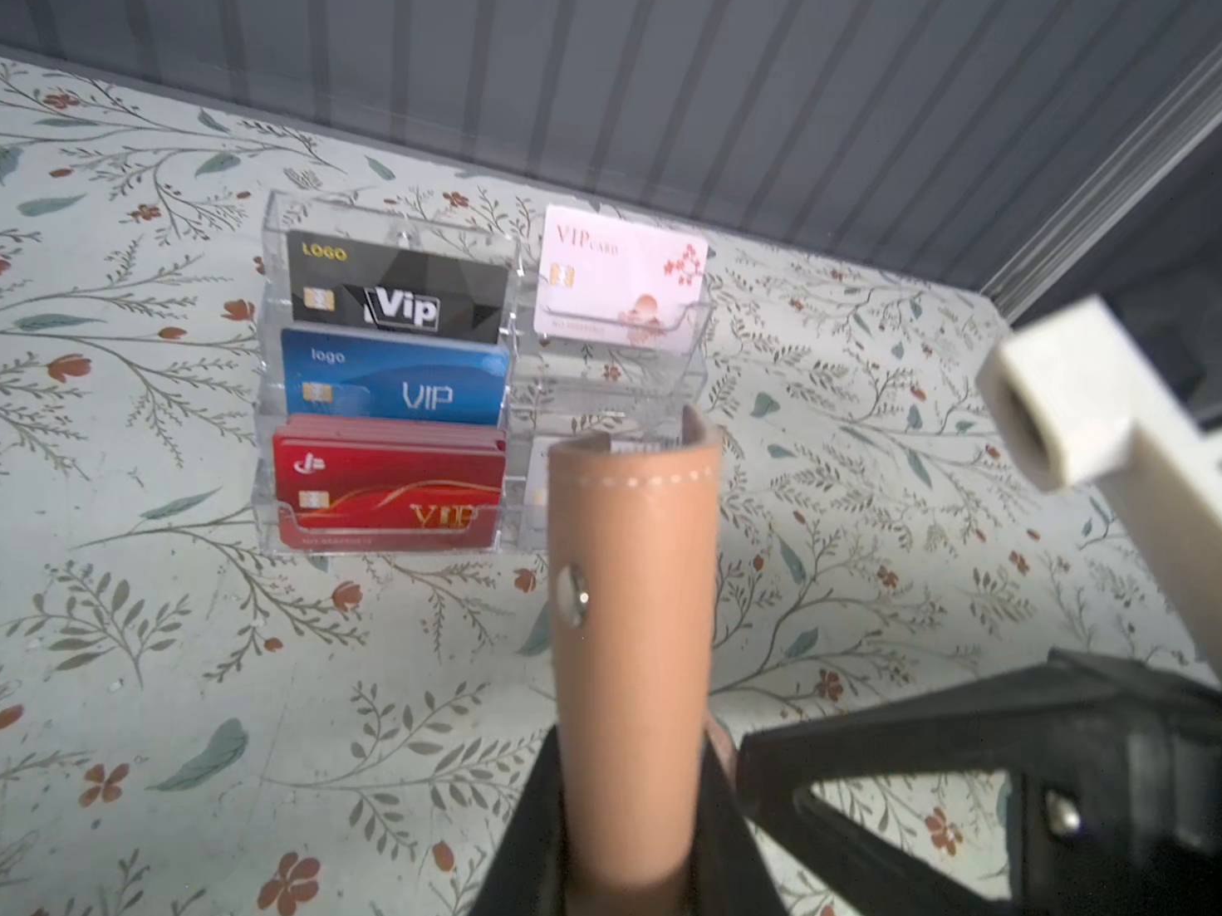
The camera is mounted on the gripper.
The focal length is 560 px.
If a person described the black VIP card seen at (370, 286) as being to the left of the pink-white card seen at (619, 272) here, did they get it right?
Yes.
Which way, leftward or rightward in the camera's view, must the black VIP card seen at (370, 286) be slid to knock into the pink-white card seen at (619, 272)?
Rightward.
